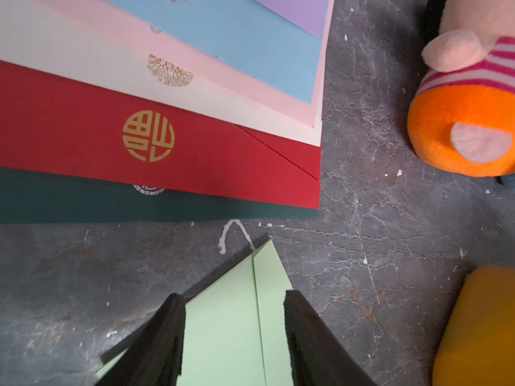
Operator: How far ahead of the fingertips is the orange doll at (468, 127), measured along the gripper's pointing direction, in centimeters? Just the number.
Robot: 7.7
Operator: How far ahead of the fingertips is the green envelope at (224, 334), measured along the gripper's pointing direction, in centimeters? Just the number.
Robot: 1.6
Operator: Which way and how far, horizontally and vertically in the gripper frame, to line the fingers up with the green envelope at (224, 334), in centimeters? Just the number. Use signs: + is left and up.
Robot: (0.6, -4.6)
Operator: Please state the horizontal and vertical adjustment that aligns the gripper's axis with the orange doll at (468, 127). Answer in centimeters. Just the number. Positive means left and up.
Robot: (-15.0, 5.6)
